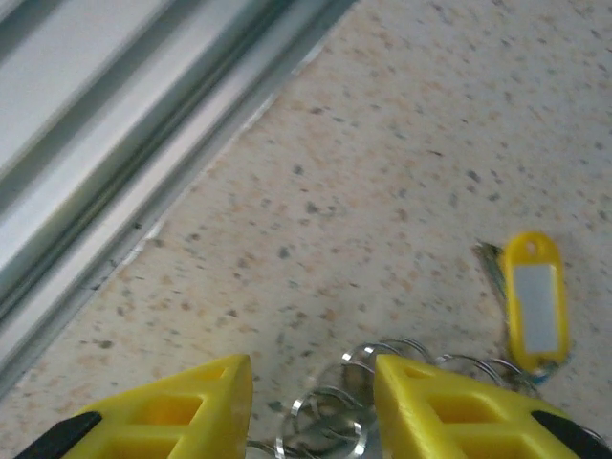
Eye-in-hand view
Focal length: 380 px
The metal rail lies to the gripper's left.
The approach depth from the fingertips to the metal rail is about 44 mm.
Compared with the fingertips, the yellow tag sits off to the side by 78 mm right.
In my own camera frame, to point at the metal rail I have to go up.
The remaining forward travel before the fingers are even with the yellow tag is 38 mm.
